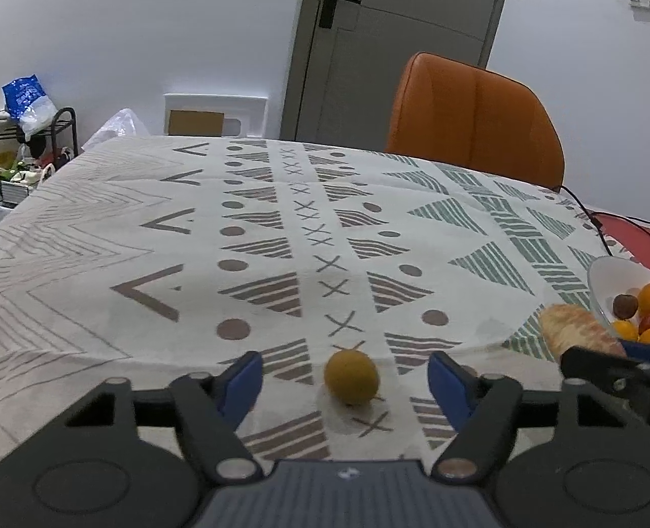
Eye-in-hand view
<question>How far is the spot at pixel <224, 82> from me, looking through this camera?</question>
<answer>57.0 in.</answer>
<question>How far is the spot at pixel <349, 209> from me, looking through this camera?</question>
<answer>13.1 in.</answer>
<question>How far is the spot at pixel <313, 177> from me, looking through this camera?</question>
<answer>14.9 in.</answer>
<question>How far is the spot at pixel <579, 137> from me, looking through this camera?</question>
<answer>39.2 in.</answer>
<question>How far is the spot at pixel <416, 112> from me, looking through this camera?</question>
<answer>25.4 in.</answer>
